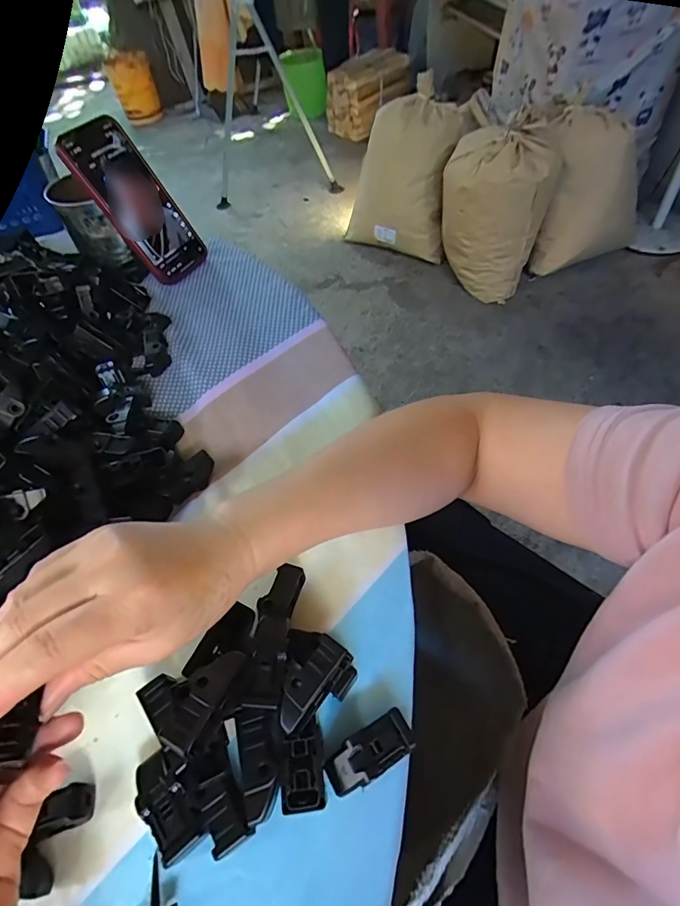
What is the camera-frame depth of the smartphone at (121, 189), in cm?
48.5
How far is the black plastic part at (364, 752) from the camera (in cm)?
23.9
